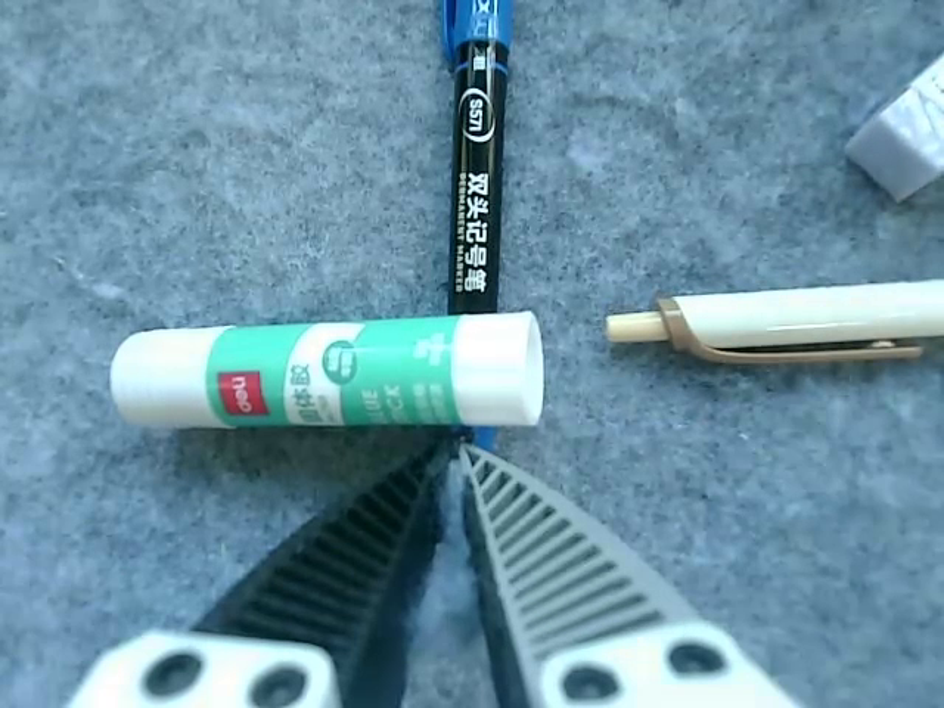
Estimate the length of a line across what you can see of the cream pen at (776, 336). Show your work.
True size ≈ 1.4 cm
Endpoints: (774, 291), (778, 361)
Apparent size = sqrt((778 - 774)^2 + (361 - 291)^2) = 70 px
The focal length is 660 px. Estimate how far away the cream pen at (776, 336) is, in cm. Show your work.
Distance = focal length * true size / apparent size = 660 * 1.4 / 70 = 13.2 cm
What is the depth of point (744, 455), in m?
0.133
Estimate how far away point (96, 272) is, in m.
0.151
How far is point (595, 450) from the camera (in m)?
0.136
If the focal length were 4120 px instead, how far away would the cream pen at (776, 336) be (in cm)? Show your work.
Distance = focal length * true size / apparent size = 4120 * 1.4 / 70 = 82.4 cm
